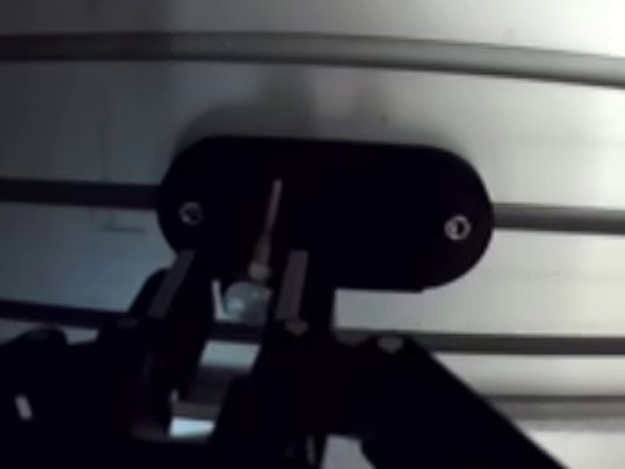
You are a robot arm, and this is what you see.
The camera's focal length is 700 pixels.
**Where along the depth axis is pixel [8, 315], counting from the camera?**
255 millimeters

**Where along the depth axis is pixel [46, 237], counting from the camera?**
235 millimeters

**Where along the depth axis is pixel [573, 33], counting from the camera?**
189 millimeters

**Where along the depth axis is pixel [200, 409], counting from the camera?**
253 millimeters

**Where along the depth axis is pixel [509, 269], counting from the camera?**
225 millimeters

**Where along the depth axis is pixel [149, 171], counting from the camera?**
221 millimeters

